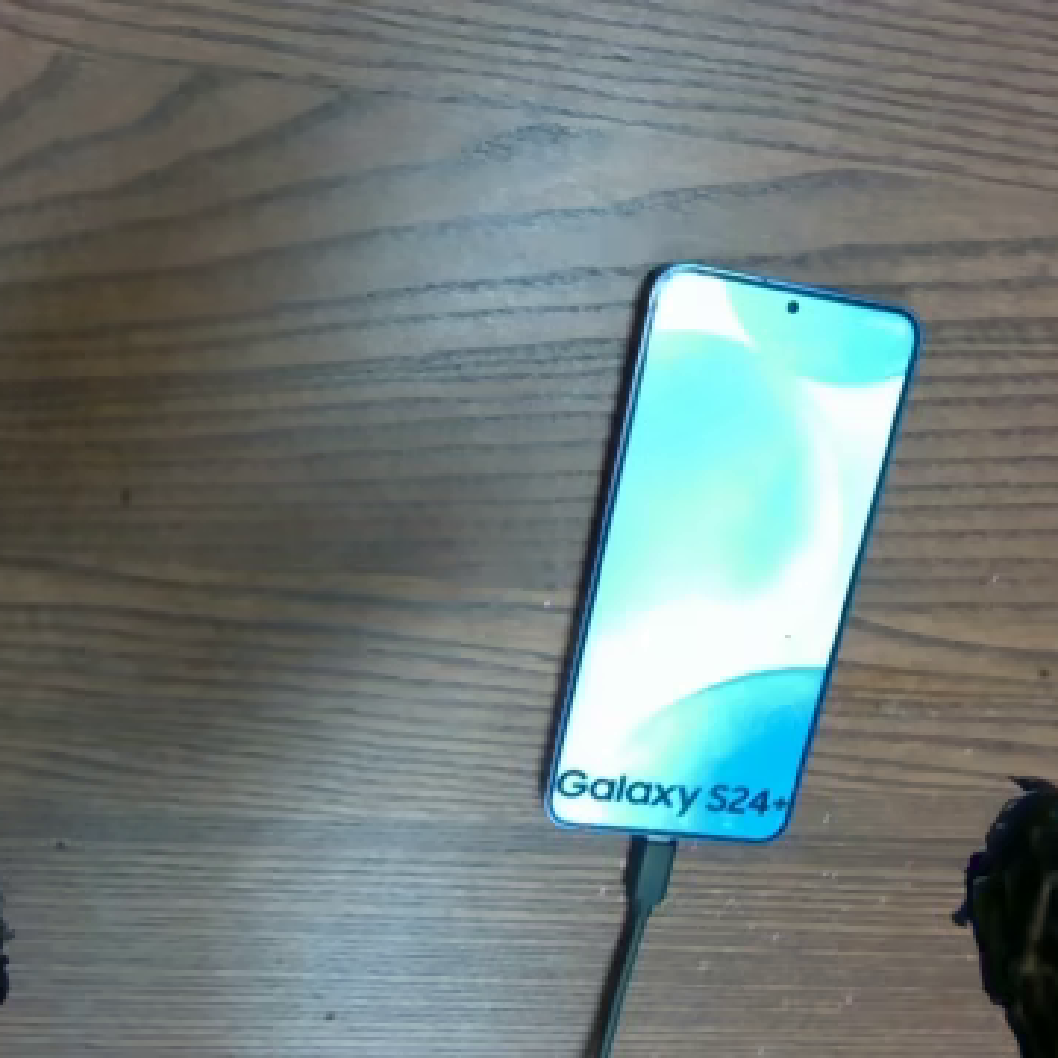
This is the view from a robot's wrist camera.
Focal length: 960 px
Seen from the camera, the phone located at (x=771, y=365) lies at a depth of 25 centimetres.
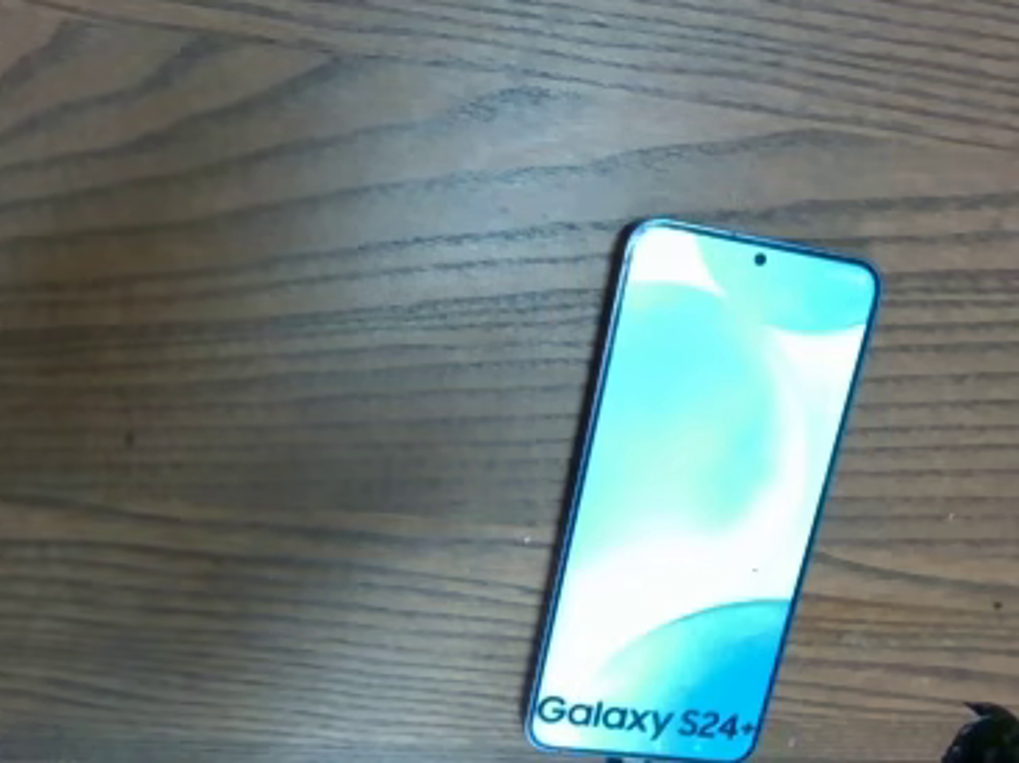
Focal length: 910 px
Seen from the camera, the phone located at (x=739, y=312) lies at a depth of 25 centimetres.
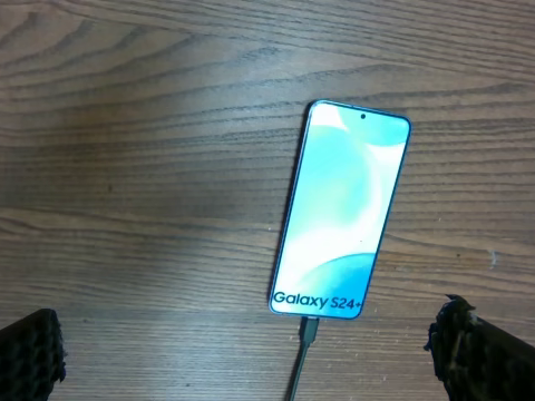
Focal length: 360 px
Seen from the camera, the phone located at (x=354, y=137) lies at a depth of 25 centimetres.
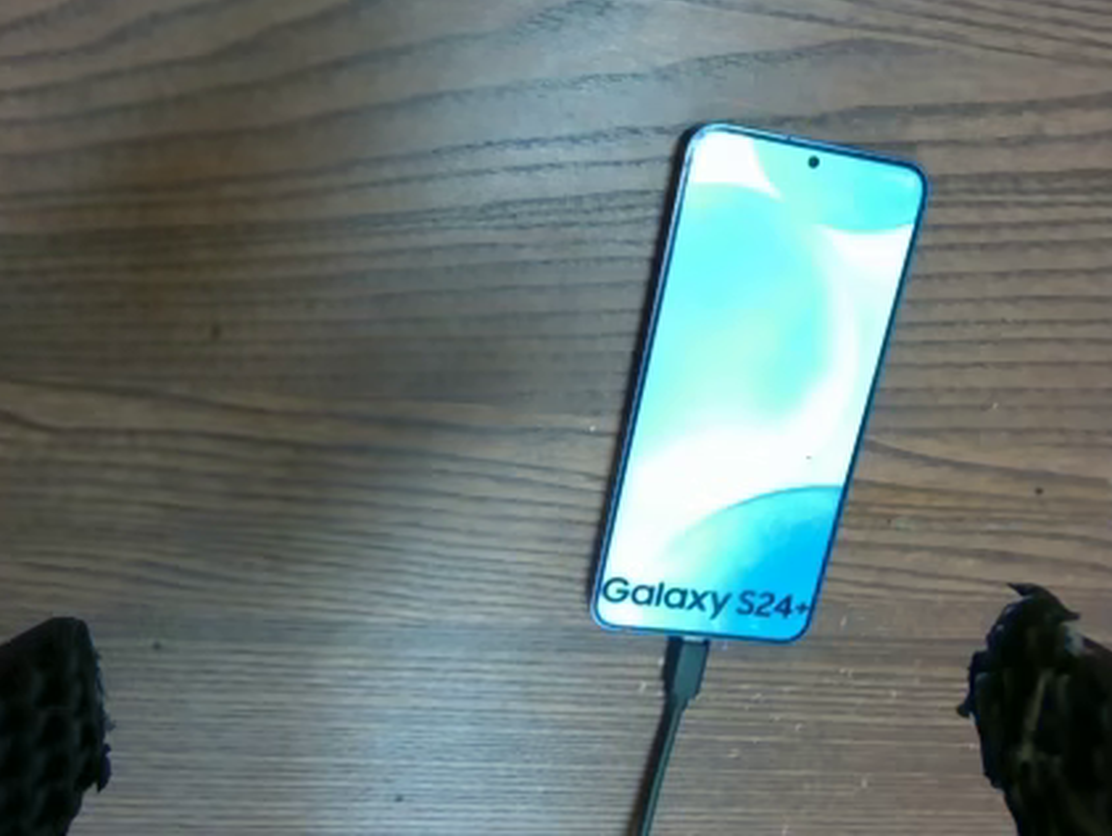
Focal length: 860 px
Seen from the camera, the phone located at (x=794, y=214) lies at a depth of 25 centimetres.
